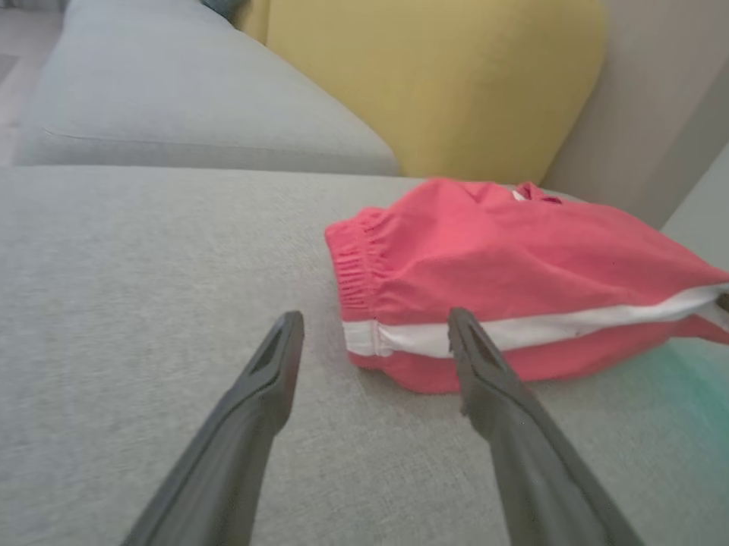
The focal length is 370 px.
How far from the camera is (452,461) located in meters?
0.171

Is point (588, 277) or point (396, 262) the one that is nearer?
point (396, 262)

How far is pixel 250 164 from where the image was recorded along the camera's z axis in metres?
0.540

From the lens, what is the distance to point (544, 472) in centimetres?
6.0

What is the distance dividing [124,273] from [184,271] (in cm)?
3.1

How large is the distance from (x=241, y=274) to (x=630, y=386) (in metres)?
0.274

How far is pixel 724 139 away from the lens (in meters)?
0.714

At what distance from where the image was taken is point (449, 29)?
2.035 feet

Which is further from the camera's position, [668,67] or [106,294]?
[668,67]

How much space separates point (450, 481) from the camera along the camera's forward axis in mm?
164

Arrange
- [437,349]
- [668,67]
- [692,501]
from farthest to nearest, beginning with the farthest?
[668,67] → [692,501] → [437,349]

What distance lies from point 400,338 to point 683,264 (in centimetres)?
20.8

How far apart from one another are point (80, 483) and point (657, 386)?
0.342 meters

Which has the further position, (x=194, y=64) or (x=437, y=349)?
(x=194, y=64)

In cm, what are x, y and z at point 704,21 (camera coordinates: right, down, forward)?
(54.9, -40.9, 56.8)

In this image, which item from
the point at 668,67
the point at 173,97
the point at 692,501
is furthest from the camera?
the point at 668,67

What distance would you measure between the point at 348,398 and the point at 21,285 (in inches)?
6.99

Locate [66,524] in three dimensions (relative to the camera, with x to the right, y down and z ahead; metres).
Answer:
(-0.100, 0.085, 0.118)

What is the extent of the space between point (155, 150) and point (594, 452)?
21.54 inches

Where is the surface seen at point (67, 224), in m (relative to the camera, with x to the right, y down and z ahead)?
(-0.190, -0.031, 0.238)

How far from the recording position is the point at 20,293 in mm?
184

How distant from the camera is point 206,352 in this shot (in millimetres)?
183

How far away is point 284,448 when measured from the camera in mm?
156
